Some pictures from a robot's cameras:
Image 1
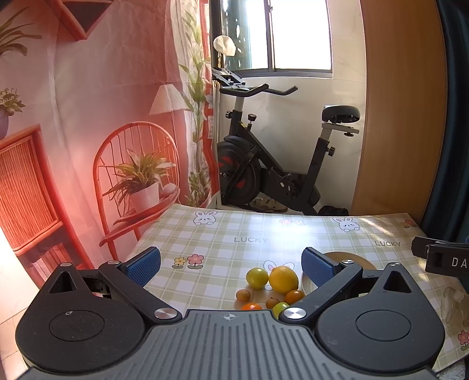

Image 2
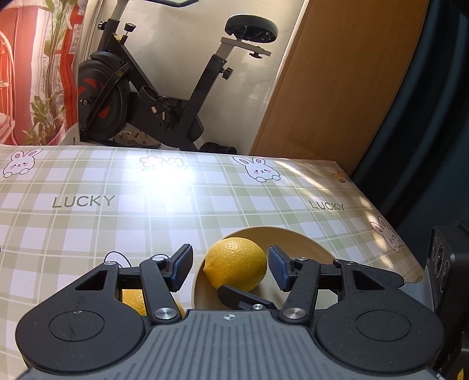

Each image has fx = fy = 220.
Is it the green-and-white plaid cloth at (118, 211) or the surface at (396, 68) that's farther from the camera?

The surface at (396, 68).

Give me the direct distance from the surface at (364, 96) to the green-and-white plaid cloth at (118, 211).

60.7 cm.

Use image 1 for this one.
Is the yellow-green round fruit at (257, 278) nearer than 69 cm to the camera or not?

Yes.

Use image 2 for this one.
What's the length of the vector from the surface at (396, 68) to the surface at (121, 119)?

114.6 cm.

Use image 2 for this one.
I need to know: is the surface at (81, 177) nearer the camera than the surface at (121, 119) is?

Yes.

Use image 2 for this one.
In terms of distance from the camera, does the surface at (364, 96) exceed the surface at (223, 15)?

No.

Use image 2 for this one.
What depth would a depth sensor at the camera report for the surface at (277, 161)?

47.6 cm.

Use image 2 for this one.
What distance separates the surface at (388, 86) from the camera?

41.3 cm.

